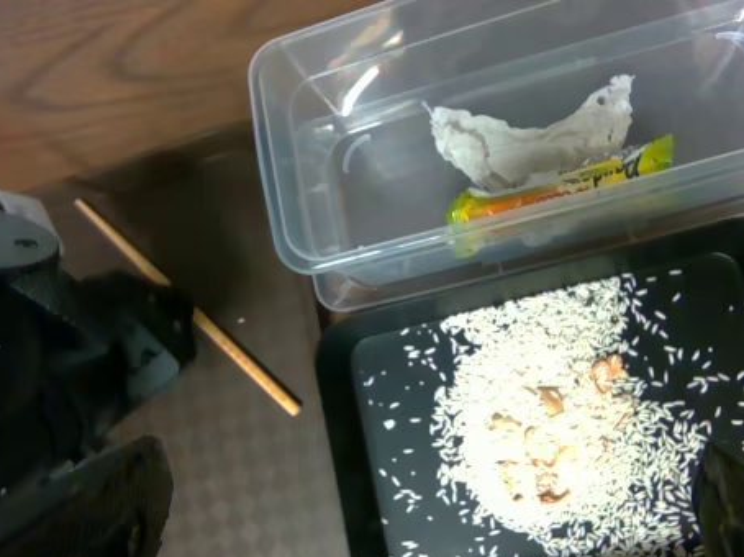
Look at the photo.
For this frame, decide whether the end effector is aligned with the white tissue near x=497, y=153 to within 30 mm. (Y/N) N
Is the black tray near x=741, y=248 positioned less than 200 mm from the arm's fingertips? (Y/N) N
